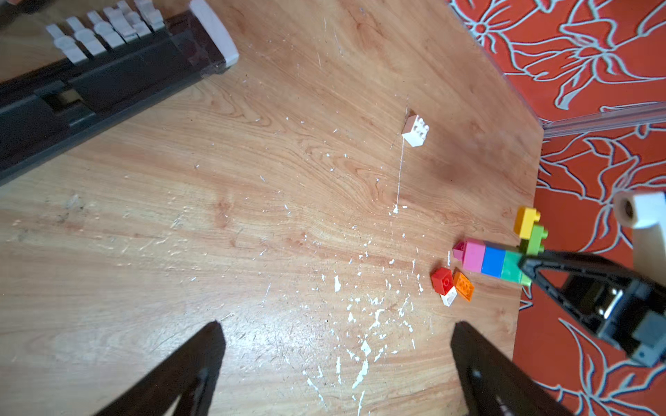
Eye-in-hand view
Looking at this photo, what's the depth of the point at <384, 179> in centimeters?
About 34.9 cm

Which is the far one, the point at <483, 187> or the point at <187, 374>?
The point at <483, 187>

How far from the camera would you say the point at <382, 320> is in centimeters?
About 35.7 cm

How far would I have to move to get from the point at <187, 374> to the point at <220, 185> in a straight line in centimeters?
About 18.0 cm

